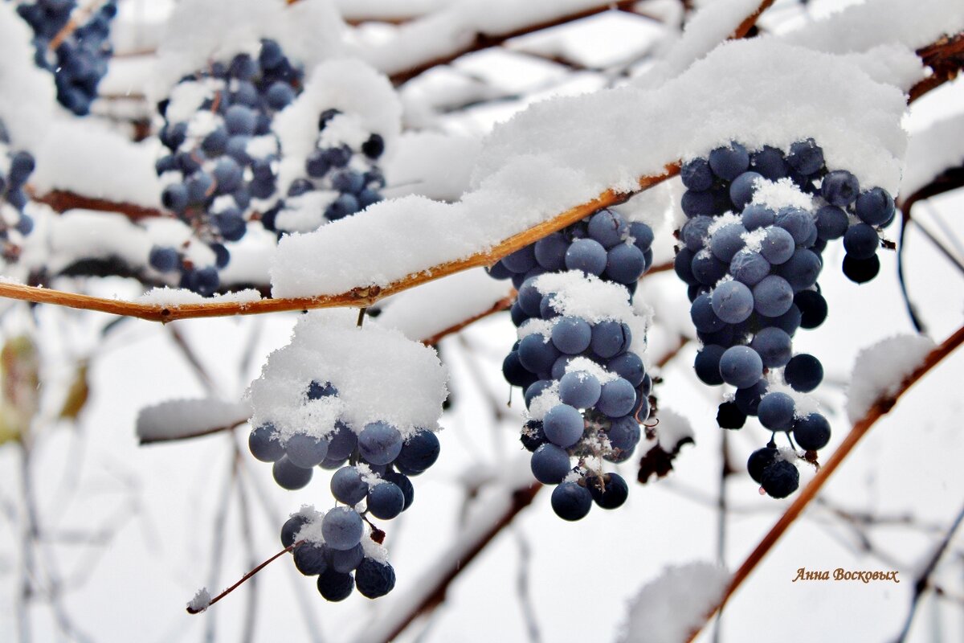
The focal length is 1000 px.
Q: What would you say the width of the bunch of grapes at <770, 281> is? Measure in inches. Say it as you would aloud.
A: Three inches.
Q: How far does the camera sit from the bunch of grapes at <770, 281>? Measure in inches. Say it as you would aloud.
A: Fourteen inches.
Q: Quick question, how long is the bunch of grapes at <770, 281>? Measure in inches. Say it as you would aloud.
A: Five inches.
